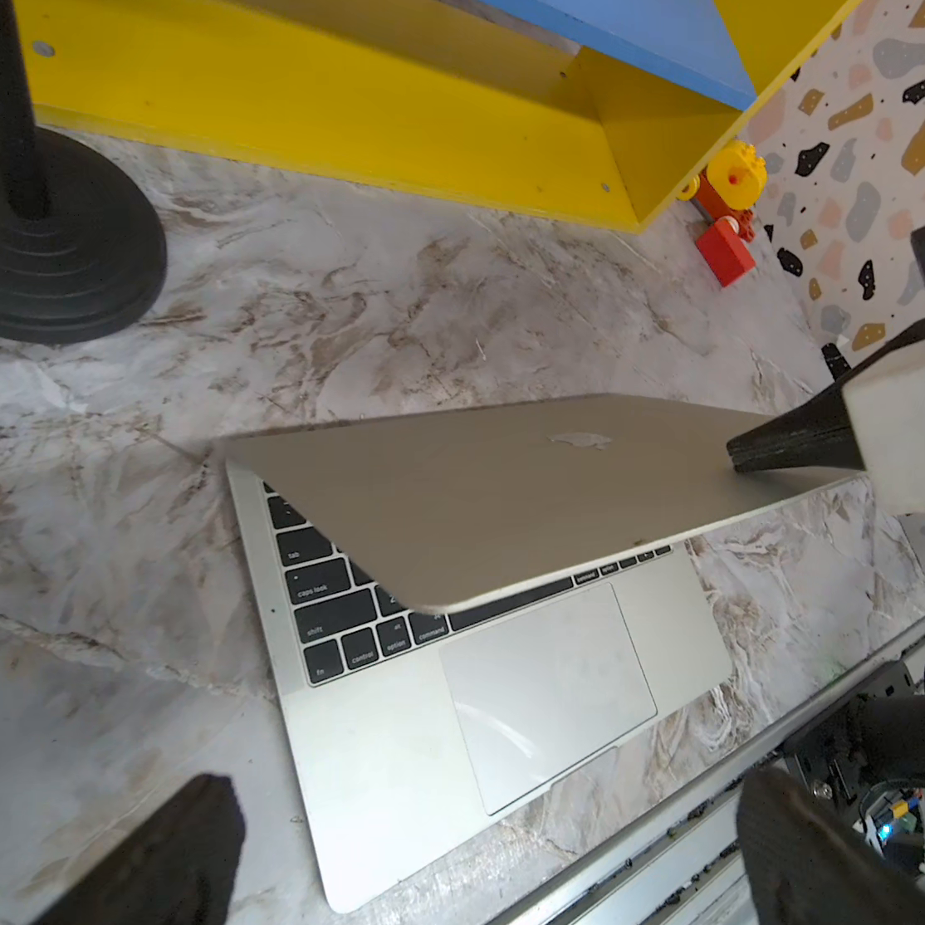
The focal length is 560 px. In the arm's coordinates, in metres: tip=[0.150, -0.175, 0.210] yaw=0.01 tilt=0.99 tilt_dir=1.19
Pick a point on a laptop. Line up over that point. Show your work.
Laptop: pixel (448, 707)
Spot straight below the gripper: (273, 767)
Gap right in the picture ≈ 0.084 m
Gap up in the picture ≈ 0.026 m
Picture right, in the arm's axes = (cos(yaw), sin(yaw)) = (cos(0.01), sin(0.01)) = (1.000, 0.010)
Picture up, in the arm's axes = (-sin(yaw), cos(yaw)) = (-0.010, 1.000)
Move = gap right × picture right + gap up × picture up = 0.084 × (1.000, 0.010) + 0.026 × (-0.010, 1.000) = (0.084, 0.027) m
Goal = tip + move = (0.150, -0.175) + (0.084, 0.027) = (0.234, -0.148) m
Distance to move = √(0.084² + 0.027²) = 0.088 m
Lined up to begin with (within 0.02 m)? 0.088 ≥ 0.02, so no
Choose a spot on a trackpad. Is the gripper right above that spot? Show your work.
Trackpad: pixel (542, 676)
Spot straight below the gripper: (273, 767)
Gap right in the picture ≈ 0.144 m
Gap up in the picture ≈ 0.043 m
Picture right, in the arm's axes = (cos(yaw), sin(yaw)) = (cos(0.01), sin(0.01)) = (1.000, 0.010)
Picture up, in the arm's axes = (-sin(yaw), cos(yaw)) = (-0.010, 1.000)
Move = gap right × picture right + gap up × picture up = 0.144 × (1.000, 0.010) + 0.043 × (-0.010, 1.000) = (0.144, 0.044) m
Goal = tip + move = (0.150, -0.175) + (0.144, 0.044) = (0.294, -0.131) m
Distance to move = √(0.144² + 0.044²) = 0.151 m
Lined up (within 0.02 m)? 0.151 ≥ 0.02, so no
